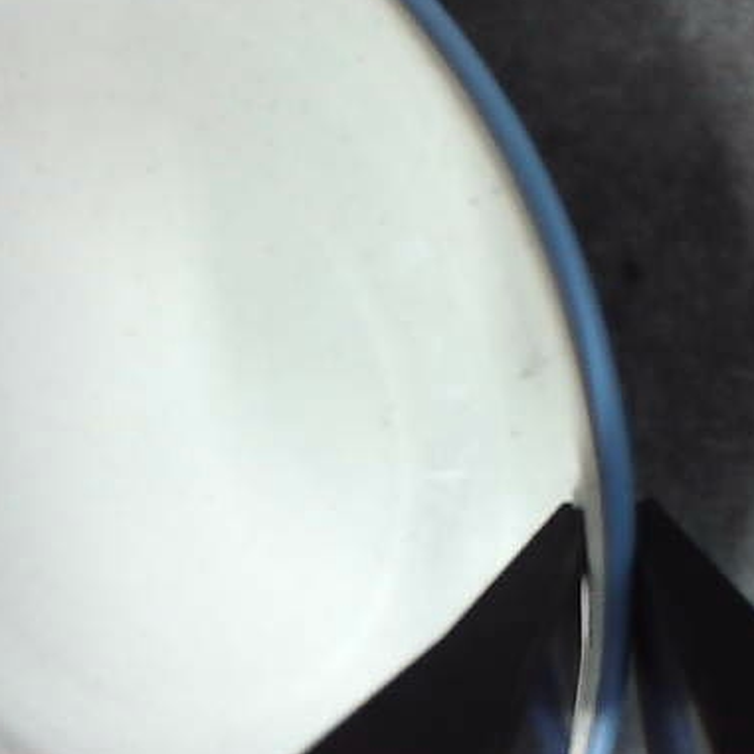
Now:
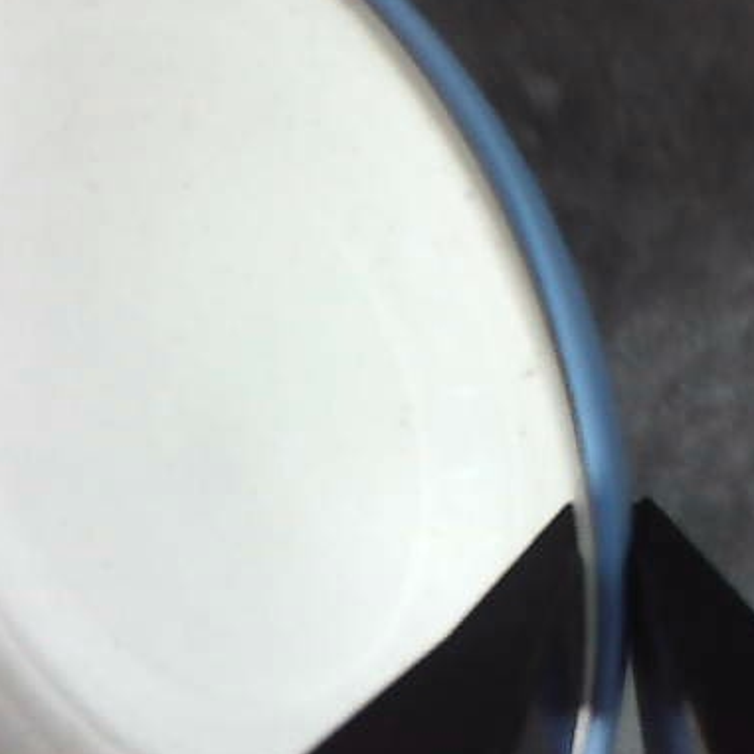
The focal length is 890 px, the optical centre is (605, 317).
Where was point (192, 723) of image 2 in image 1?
out of view
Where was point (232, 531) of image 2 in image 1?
out of view
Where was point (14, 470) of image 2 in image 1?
out of view
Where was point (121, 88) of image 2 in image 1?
out of view
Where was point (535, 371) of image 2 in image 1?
moved
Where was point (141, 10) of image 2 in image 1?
out of view
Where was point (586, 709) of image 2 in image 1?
moved
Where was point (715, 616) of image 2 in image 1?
on the gripper
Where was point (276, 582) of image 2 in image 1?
out of view
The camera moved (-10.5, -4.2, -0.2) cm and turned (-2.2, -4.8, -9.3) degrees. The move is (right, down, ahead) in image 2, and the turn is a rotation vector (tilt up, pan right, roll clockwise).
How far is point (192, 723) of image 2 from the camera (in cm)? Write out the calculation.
Same point in image 1: out of view, so can't triangulate
Estimated depth ≈ 18.5 cm
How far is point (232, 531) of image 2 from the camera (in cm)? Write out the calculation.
Same point in image 1: out of view, so can't triangulate
Estimated depth ≈ 17.2 cm
